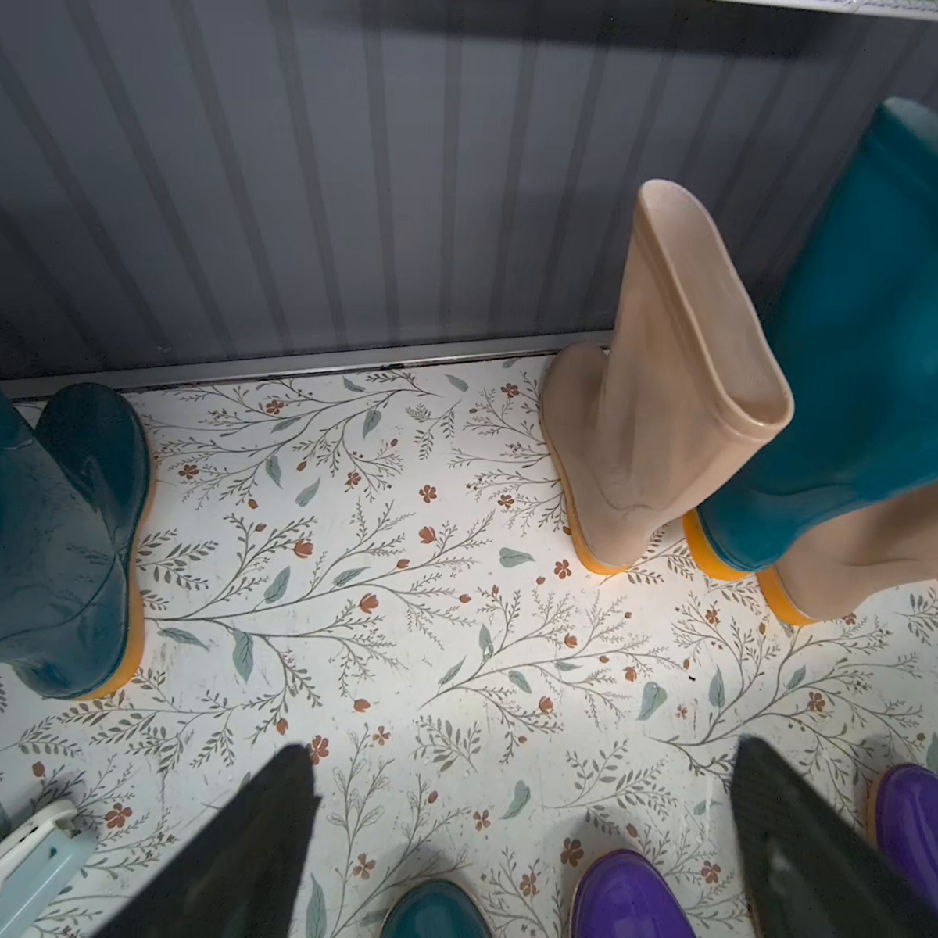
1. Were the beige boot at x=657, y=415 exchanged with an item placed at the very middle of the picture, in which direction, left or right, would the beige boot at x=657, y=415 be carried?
Left
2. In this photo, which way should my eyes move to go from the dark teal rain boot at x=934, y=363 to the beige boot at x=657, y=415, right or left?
Left
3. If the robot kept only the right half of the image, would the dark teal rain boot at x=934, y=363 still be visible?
Yes
